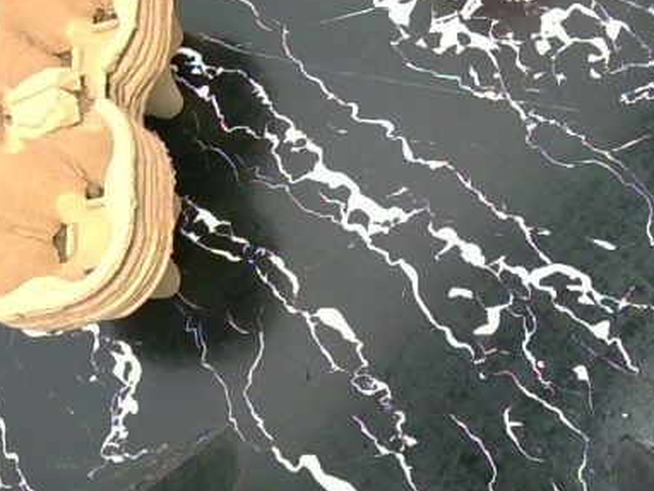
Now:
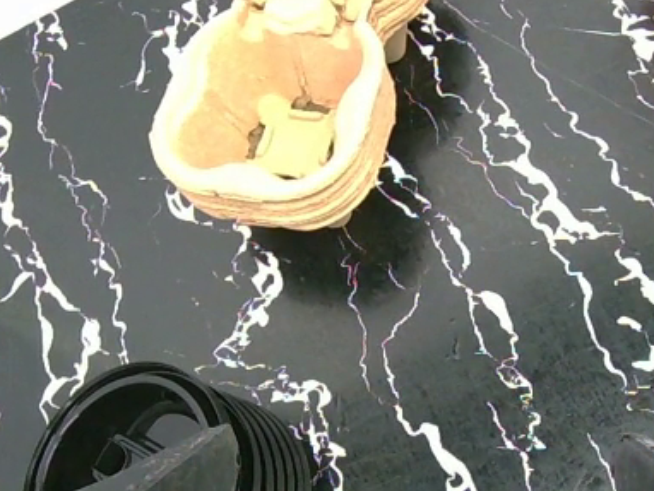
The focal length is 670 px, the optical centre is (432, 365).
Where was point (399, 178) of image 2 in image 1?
[214, 227]
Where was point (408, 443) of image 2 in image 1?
[293, 480]
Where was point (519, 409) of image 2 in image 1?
[383, 413]
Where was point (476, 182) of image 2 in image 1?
[283, 205]
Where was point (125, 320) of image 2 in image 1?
[15, 450]
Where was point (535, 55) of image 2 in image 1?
[301, 59]
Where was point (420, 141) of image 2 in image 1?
[222, 183]
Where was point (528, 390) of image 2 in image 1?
[385, 392]
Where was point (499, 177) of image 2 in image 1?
[302, 192]
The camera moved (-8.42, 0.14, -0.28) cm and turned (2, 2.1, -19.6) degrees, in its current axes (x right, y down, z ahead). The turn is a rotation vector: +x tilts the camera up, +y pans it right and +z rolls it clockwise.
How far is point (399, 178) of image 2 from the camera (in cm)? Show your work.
In image 1: (214, 227)
Lens distortion: small
Without the rotation = (214, 227) rotated by (-2, -2.1, 19.6) degrees = (244, 180)
Disparity in x = 244 − 399 = -155 px
Pixels from centre = 244 − 432 = -188 px
Depth = (focal length × move right − pixels from centre × move ahead) / disparity = (670 × (-8.42) − (-188) × (-0.28)) / (-155) = (-5641.4 − 52.64) / (-155) = -5694.04 / (-155) = 36.7 cm
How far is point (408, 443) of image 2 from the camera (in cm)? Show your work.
In image 1: (293, 480)
Lens distortion: small
Without the rotation = (293, 480) rotated by (-2, -2.1, 19.6) degrees = (232, 447)
Disparity in x = 232 − 408 = -176 px
Pixels from centre = 232 − 432 = -200 px
Depth = (focal length × move right − pixels from centre × move ahead) / disparity = (670 × (-8.42) − (-200) × (-0.28)) / (-176) = (-5641.4 − 56) / (-176) = -5697.4 / (-176) = 32.4 cm
